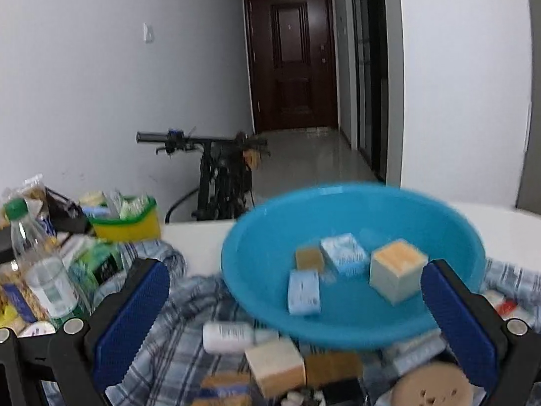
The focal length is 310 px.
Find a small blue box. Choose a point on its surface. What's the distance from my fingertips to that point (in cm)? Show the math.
Where the fingertips would meet: at (295, 251), depth ~ 13.1 cm
Small blue box: at (302, 286), depth ~ 40.5 cm
Ahead = object depth - fingertip depth = 40.5 - 13.1 = 27.4 cm
Right of the fingertips ~ 1.0 cm
Down from the fingertips ~ 12.5 cm
Straight-line distance = sqrt(ahead**2 + right**2 + down**2) = sqrt(27.4**2 + 1.0**2 + 12.5**2) = 30.1 cm
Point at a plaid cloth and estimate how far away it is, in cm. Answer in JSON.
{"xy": [151, 400], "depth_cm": 24.5}
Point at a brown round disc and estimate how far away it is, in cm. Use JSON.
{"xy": [432, 398], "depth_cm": 20.3}
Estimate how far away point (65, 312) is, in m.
0.275
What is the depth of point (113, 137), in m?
0.975
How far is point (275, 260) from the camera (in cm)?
46.2
